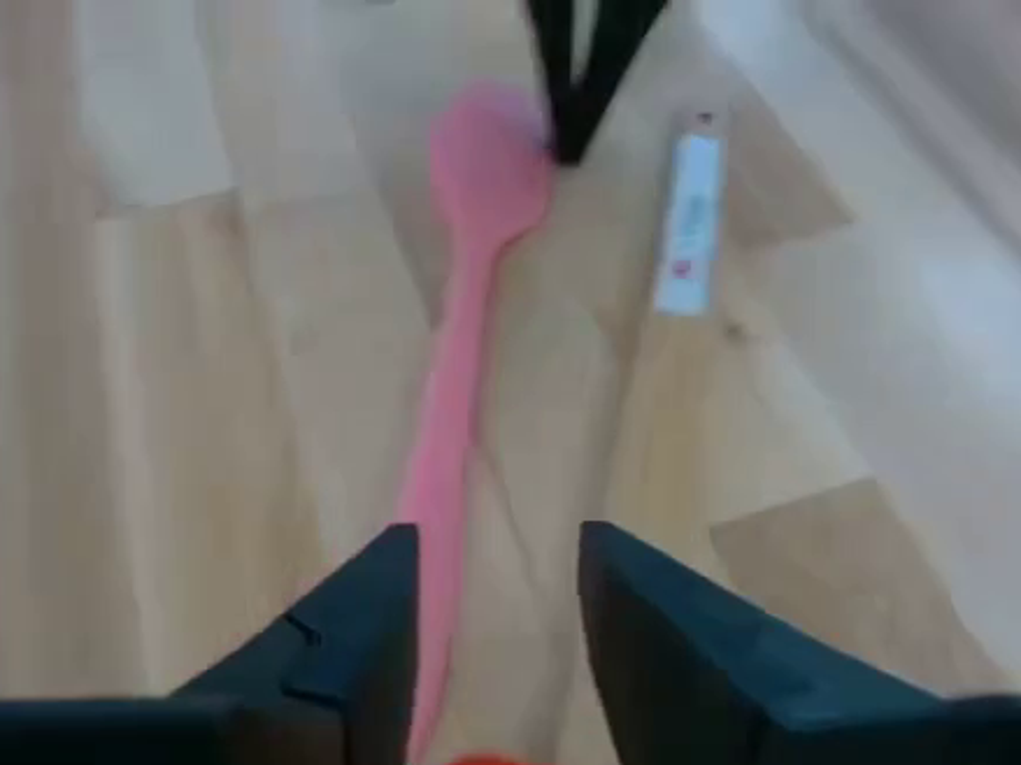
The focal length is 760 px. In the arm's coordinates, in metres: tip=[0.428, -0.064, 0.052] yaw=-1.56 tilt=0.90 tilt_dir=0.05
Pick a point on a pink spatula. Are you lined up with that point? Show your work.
Pink spatula: at (454, 396)
Spot straight below the gripper: (498, 665)
Gap right in the picture ≈ -0.008 m
Gap up in the picture ≈ 0.068 m
Picture right, in the arm's axes = (cos(yaw), sin(yaw)) = (cos(-1.56), sin(-1.56)) = (0.011, -1.000)
Picture up, in the arm's axes = (-sin(yaw), cos(yaw)) = (1.000, 0.011)
Move = gap right × picture right + gap up × picture up = -0.008 × (0.011, -1.000) + 0.068 × (1.000, 0.011) = (0.068, 0.009) m
New position = tip + move = (0.428, -0.064) + (0.068, 0.009) = (0.496, -0.055) m
Distance to move = √(0.068² + 0.009²) = 0.069 m
Lined up (within 0.02 m)? 0.069 ≥ 0.02, so no
